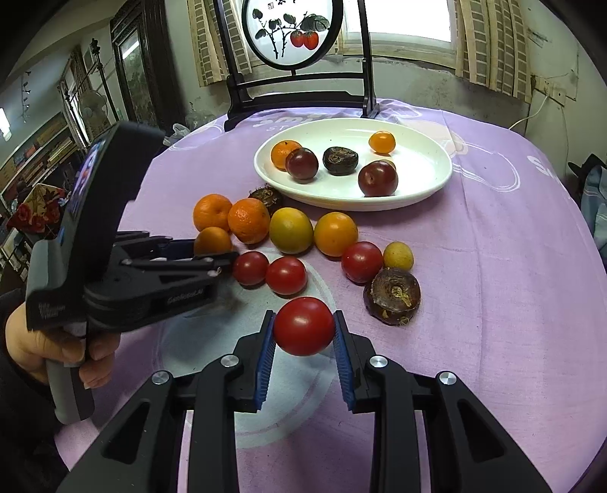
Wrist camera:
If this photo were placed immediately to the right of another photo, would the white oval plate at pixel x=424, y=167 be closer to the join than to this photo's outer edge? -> no
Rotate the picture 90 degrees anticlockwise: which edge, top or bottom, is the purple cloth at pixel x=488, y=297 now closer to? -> top
